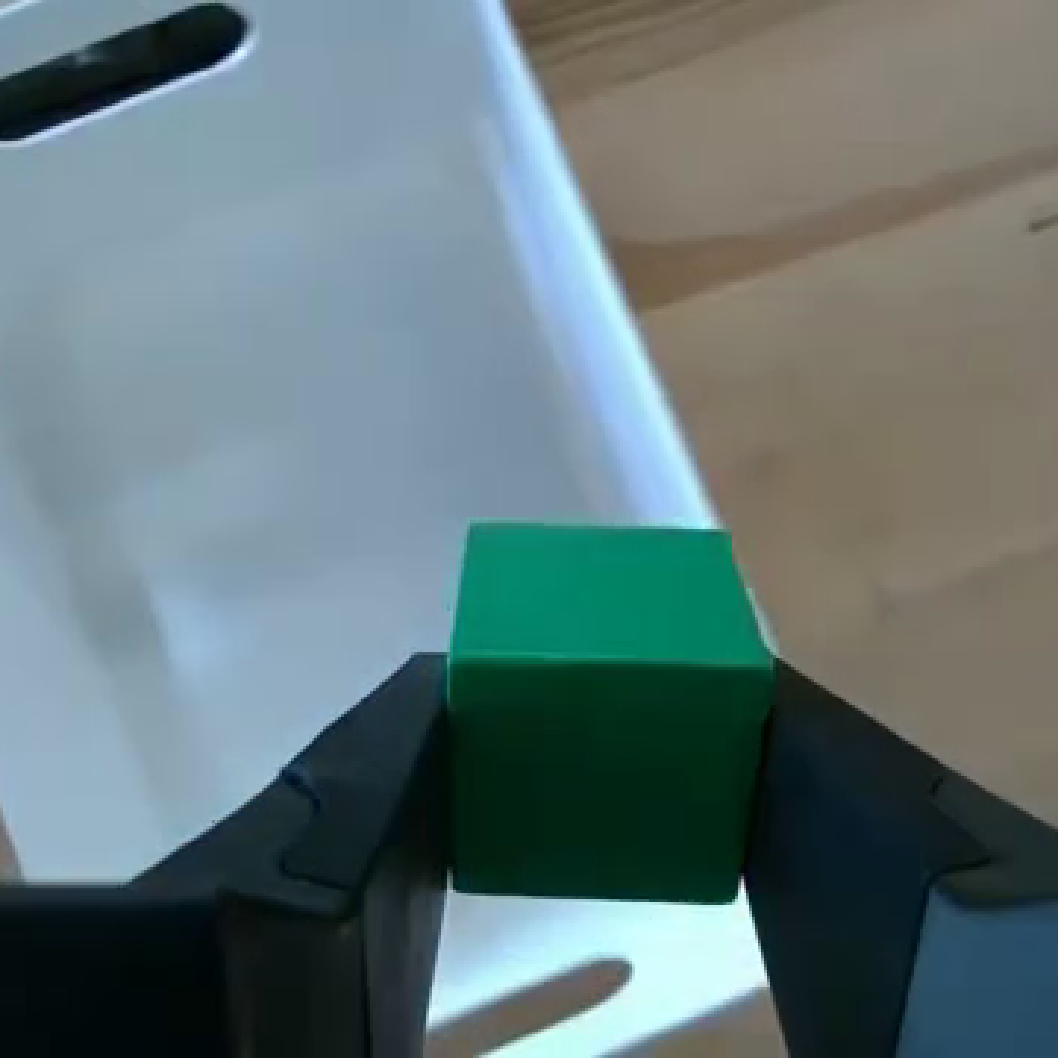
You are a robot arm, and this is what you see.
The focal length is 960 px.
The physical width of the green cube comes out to 30 millimetres.
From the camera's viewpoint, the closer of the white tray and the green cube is the green cube.
